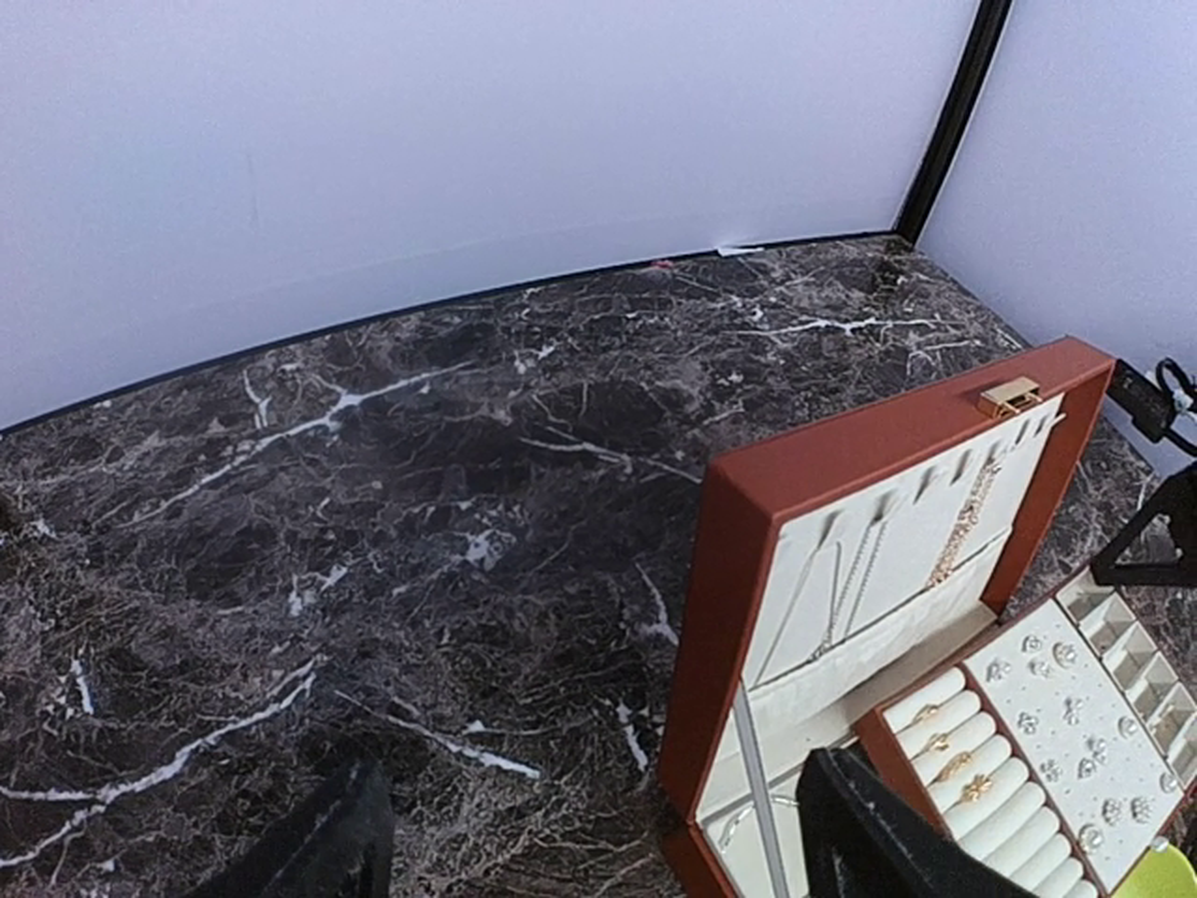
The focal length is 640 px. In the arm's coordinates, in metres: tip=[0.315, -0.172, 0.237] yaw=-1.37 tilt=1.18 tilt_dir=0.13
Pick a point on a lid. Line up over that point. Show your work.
Lid: at (879, 528)
Where the gripper would land: (524, 891)
Error right in the picture ≈ 0.112 m
Error up in the picture ≈ 0.101 m
Picture right, in the arm's axes = (cos(yaw), sin(yaw)) = (cos(-1.37), sin(-1.37)) = (0.199, -0.980)
Picture up, in the arm's axes = (-sin(yaw), cos(yaw)) = (0.980, 0.199)
Move = error right × picture right + error up × picture up = 0.112 × (0.199, -0.980) + 0.101 × (0.980, 0.199) = (0.121, -0.090) m
Target = tip + move = (0.315, -0.172) + (0.121, -0.090) = (0.436, -0.262) m
Distance to move = √(0.121² + (-0.090)²) = 0.151 m
Lined up before the move (within 0.02 m)? 0.151 ≥ 0.02, so no
